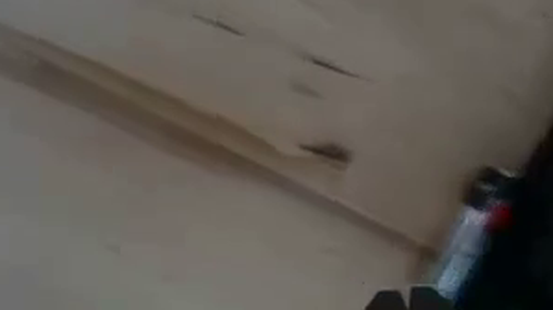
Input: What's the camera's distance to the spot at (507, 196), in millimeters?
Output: 180 mm
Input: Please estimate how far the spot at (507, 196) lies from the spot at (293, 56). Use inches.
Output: 3.1 in
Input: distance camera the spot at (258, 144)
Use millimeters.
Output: 178 mm
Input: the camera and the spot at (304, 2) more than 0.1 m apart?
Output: yes
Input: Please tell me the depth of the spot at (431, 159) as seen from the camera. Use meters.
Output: 0.185 m
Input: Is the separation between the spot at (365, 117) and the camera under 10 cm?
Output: no
